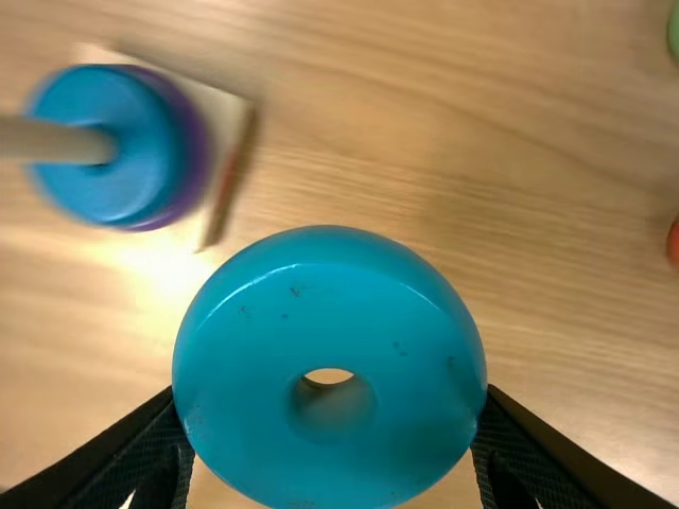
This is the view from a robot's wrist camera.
How far into the scene is point (567, 85), counting from the camera?
211 millimeters
How far is point (566, 424) to point (175, 444)?
252 millimeters
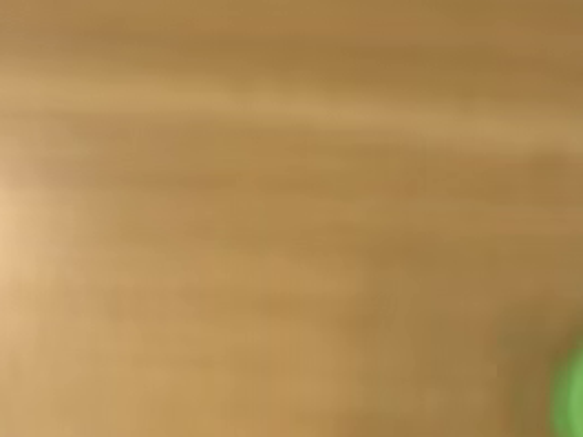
How far into the scene is point (473, 20), counting from the camera?
322 millimeters
How far is point (473, 20) to point (420, 168)?
63 millimeters
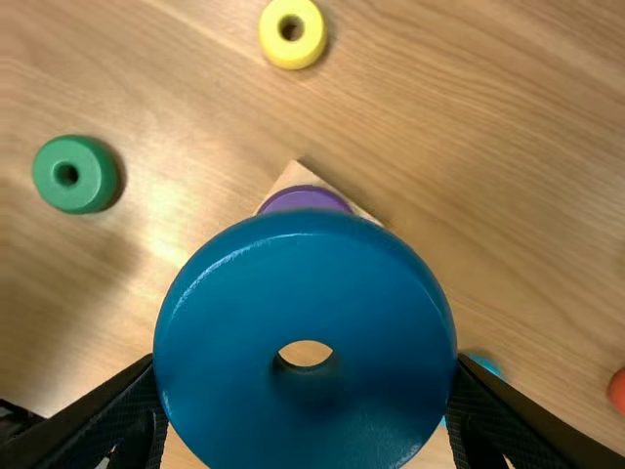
How far into the scene is point (313, 155), counting from the camera?
289 millimeters
How far is point (149, 66) to point (337, 321)?
279 millimeters
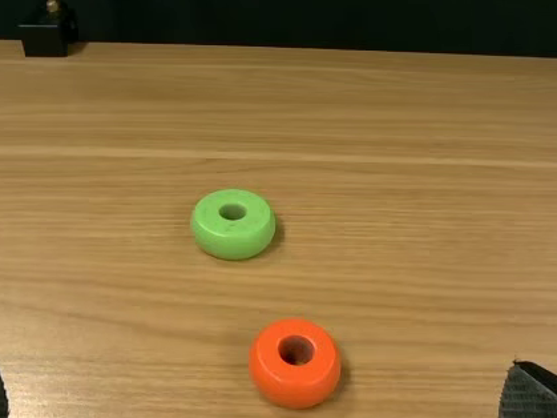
How far into the scene is point (384, 329), counting from the camera?
284 millimeters
How far is point (384, 329) to point (541, 65)?
447 millimeters
